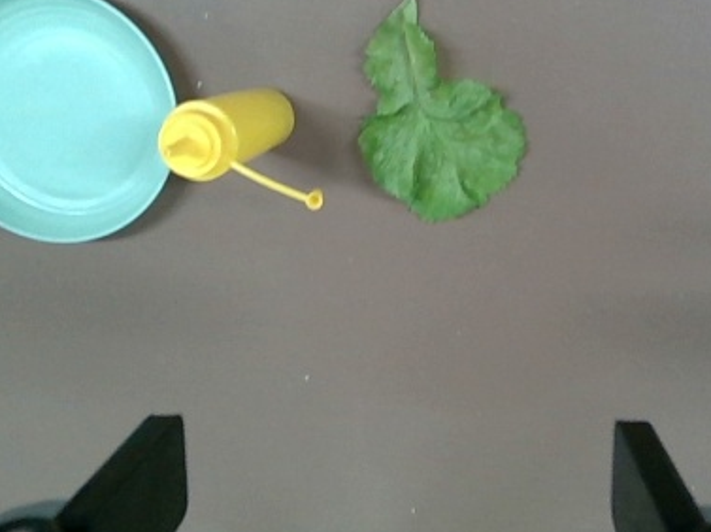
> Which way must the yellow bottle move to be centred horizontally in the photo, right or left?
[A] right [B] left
[A]
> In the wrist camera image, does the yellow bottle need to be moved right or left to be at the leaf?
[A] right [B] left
[A]
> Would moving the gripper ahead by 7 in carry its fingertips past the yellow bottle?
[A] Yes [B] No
[B]
